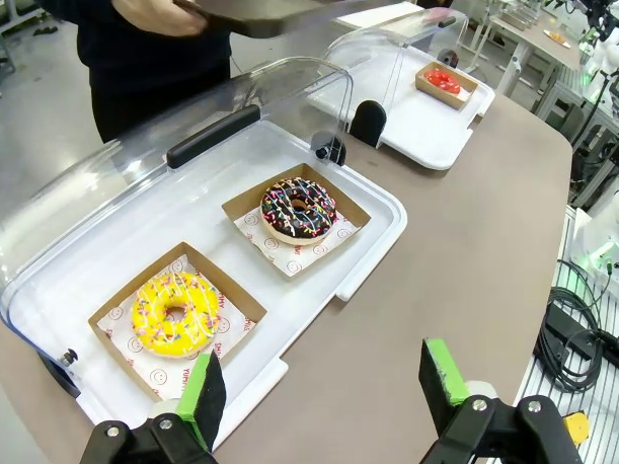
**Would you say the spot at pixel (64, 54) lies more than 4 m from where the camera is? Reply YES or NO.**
NO

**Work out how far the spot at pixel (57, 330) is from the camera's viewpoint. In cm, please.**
33.4 cm

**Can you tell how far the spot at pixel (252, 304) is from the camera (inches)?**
14.8 in

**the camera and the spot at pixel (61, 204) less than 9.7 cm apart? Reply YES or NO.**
NO

